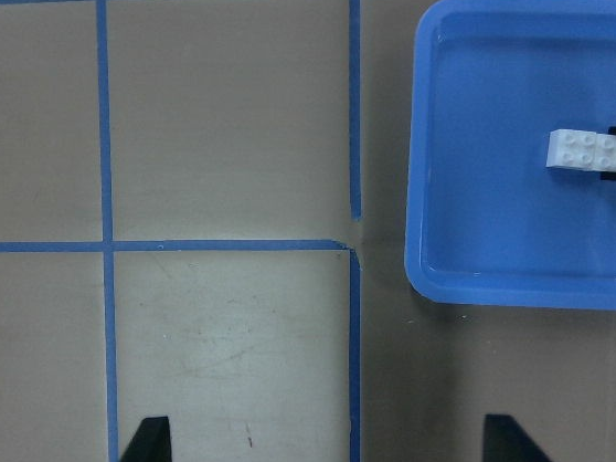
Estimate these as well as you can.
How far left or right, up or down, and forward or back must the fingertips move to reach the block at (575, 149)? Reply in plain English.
Move 236 mm to the right, 101 mm up and 304 mm forward.
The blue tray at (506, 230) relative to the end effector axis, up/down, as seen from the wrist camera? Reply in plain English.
Shift 28 mm up to line up.
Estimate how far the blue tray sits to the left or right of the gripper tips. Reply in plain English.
About 186 mm to the right.
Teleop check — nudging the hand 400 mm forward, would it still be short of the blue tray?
No.
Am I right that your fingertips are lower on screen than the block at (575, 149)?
Yes.
